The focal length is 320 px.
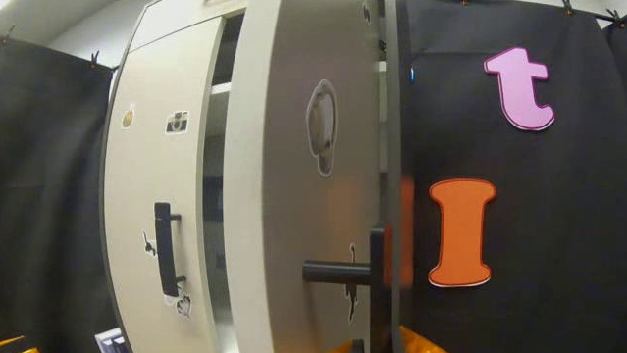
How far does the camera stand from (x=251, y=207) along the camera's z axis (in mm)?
88

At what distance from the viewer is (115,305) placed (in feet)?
1.486

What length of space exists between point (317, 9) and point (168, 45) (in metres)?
0.443

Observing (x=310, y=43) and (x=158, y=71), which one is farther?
(x=158, y=71)

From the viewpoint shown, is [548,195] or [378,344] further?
[548,195]

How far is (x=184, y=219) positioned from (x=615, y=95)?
2.956 feet

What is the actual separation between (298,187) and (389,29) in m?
0.263

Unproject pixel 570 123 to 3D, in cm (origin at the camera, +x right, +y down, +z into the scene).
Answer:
(53.4, -14.8, 49.8)

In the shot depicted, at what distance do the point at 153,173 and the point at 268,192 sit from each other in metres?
0.399

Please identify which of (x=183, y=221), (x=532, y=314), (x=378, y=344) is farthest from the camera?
(x=532, y=314)

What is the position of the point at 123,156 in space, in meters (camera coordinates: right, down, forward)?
(-0.319, -0.045, 0.455)

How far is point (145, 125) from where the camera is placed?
1.445ft

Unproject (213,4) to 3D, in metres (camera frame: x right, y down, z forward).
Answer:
(-0.175, -0.317, 0.423)

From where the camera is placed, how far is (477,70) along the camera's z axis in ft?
1.947

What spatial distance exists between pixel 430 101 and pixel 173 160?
1.685 ft

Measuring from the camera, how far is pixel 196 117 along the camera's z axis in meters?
0.401

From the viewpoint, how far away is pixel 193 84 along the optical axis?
41.2 centimetres

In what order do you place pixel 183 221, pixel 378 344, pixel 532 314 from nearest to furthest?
pixel 378 344 → pixel 183 221 → pixel 532 314

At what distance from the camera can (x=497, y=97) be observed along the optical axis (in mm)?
569

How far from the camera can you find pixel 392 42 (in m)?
0.289

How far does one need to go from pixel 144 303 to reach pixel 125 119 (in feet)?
1.120

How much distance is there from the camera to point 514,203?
1.759 feet

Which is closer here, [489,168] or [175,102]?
[175,102]
